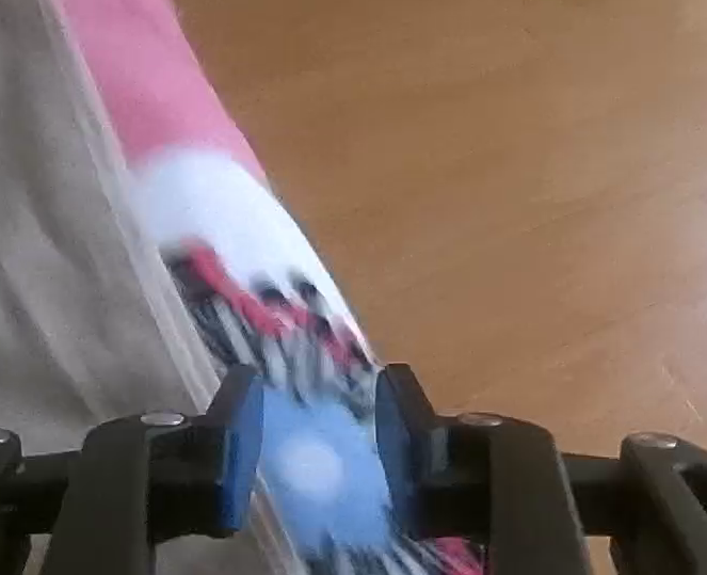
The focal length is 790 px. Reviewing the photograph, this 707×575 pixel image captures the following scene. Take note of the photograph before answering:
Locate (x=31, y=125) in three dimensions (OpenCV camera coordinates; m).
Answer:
(-0.090, -0.044, 0.207)

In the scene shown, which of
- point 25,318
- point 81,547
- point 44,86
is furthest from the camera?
point 44,86

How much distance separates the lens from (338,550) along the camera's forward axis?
0.15 meters

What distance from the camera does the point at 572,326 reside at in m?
0.80

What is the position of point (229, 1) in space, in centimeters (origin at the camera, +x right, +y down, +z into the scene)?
(-18.0, -41.8, 110.8)

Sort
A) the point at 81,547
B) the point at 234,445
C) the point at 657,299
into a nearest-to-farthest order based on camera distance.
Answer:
the point at 81,547
the point at 234,445
the point at 657,299

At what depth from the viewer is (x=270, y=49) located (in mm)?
1044

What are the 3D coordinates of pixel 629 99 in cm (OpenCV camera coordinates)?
(36.4, -23.9, 98.1)

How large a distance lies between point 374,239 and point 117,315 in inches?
27.47

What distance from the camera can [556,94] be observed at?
987 millimetres

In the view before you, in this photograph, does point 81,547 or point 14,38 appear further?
point 14,38

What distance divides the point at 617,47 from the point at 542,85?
15.2cm

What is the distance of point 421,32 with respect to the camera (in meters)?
1.06

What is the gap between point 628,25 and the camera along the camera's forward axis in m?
1.07

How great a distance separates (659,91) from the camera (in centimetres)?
98.9

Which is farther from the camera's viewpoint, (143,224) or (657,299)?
(657,299)

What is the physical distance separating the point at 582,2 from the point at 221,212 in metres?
1.06

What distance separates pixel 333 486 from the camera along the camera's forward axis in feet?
0.51

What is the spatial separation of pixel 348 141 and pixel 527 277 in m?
0.28

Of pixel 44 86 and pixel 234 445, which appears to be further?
pixel 44 86

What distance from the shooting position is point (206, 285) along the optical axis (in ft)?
0.59

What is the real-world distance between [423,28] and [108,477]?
1.06 meters

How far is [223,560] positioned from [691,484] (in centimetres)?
9.0
